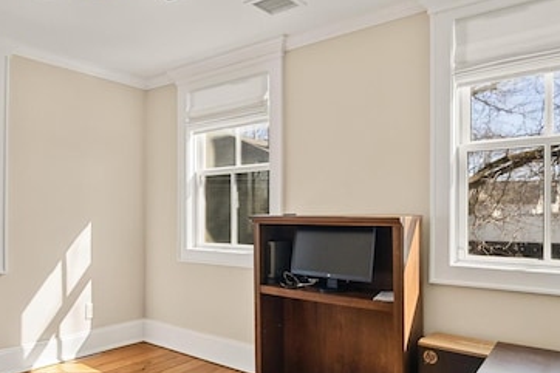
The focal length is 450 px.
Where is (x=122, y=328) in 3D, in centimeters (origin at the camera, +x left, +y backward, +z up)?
(153, -415, -138)

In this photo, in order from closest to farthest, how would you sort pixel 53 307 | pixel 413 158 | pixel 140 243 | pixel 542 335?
pixel 542 335
pixel 413 158
pixel 53 307
pixel 140 243

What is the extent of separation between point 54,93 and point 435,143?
303cm

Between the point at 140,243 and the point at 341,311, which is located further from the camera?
the point at 140,243

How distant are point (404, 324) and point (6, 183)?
9.96ft

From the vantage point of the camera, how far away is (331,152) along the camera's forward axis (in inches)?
129

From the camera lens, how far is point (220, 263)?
385 cm

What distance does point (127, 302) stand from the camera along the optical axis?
423cm

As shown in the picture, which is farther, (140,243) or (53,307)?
(140,243)

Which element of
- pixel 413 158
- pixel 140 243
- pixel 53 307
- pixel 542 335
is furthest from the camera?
pixel 140 243

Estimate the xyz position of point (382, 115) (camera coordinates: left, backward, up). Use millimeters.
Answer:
(-655, -3093, 459)

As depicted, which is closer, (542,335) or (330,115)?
(542,335)

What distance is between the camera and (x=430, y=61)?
2908 millimetres

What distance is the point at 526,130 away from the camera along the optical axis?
2709 millimetres

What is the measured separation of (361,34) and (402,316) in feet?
6.14

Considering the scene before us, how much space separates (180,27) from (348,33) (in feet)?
3.93

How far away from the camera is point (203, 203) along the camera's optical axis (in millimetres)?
4171

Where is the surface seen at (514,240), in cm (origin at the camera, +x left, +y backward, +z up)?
(-130, -270, -31)

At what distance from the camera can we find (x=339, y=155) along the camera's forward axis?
3251mm

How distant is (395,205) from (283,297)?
3.37ft

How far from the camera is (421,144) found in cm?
294

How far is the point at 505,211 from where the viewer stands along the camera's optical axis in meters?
2.75

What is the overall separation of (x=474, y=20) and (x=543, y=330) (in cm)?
176
